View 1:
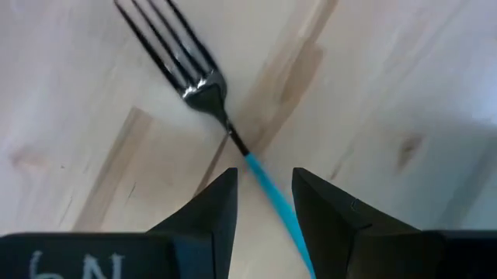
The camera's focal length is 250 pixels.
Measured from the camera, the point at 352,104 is 12 cm away.
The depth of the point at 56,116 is 12 cm.
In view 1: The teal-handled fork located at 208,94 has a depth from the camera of 12 cm.
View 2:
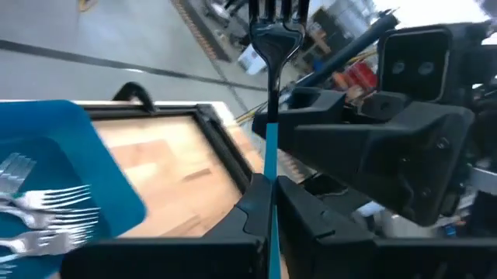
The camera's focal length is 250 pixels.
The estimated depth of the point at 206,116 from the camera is 64 cm.
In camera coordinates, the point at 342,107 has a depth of 18 cm.
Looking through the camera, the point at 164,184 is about 44 cm away.
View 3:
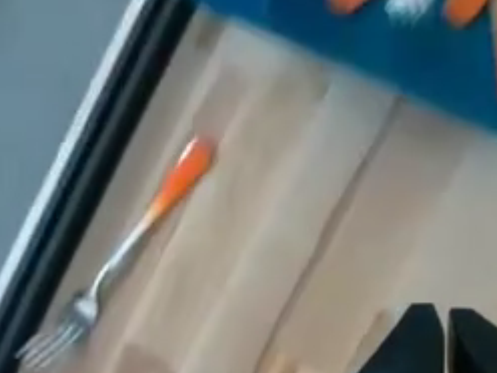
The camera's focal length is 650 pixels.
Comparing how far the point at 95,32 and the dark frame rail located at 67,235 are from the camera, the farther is the point at 95,32.
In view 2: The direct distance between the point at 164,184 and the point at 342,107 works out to 35 cm.
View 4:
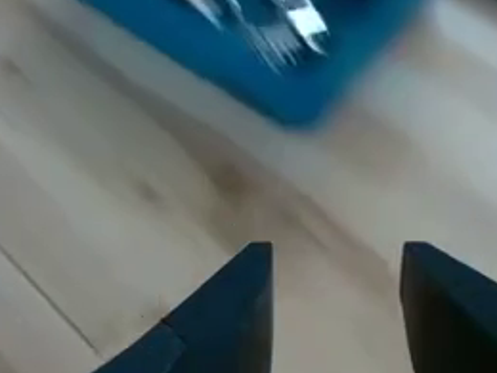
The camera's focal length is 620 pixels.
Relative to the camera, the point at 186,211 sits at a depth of 37 cm.
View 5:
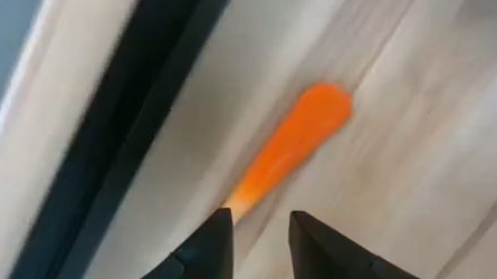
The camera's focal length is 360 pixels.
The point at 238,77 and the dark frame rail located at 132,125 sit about 4 cm from each other.
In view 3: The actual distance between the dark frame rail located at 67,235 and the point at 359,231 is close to 18 cm.
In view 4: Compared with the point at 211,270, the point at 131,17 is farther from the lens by 7 cm.
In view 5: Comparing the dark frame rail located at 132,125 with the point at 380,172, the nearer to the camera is the dark frame rail located at 132,125.
